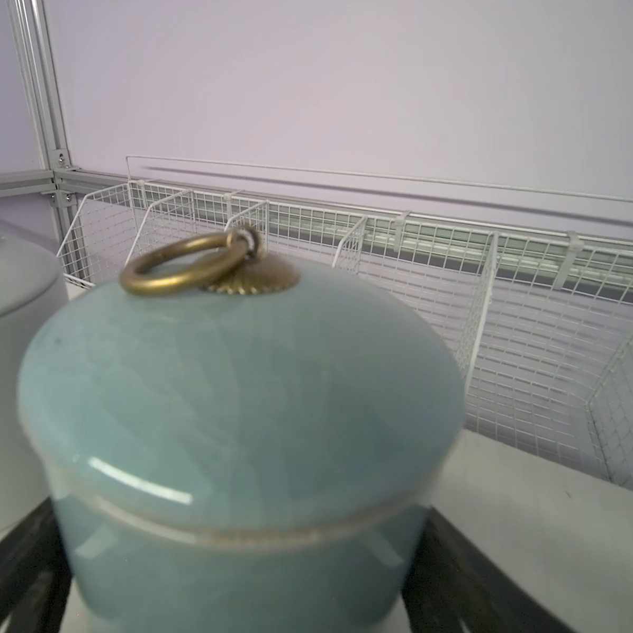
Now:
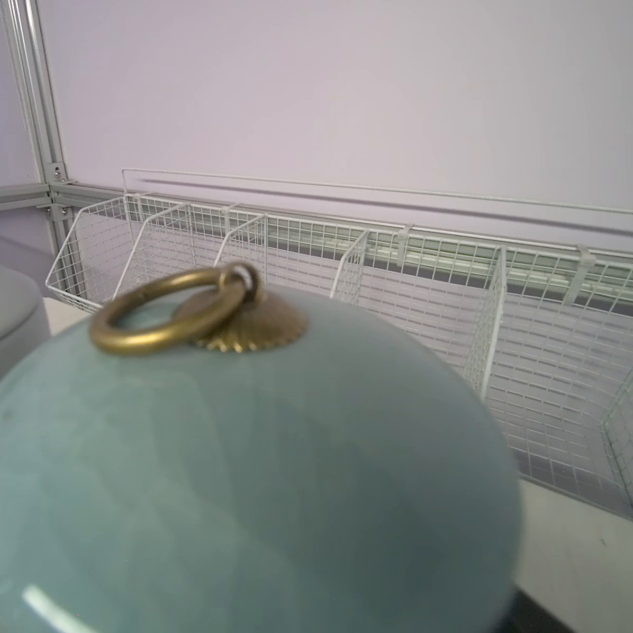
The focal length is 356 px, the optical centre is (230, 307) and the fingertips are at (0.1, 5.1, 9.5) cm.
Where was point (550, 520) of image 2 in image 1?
[522, 476]
